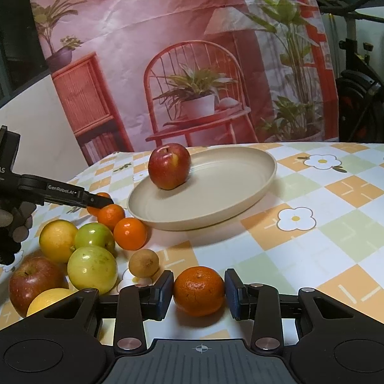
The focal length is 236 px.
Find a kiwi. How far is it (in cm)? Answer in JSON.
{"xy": [144, 263], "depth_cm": 19.8}
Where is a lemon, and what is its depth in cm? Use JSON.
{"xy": [57, 236], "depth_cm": 23.8}
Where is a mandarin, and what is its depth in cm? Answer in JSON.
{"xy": [199, 290], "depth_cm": 12.8}
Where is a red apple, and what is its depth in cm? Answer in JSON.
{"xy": [36, 280], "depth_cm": 16.8}
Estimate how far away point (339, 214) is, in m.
0.20
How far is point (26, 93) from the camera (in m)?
0.90
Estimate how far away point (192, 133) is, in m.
0.94
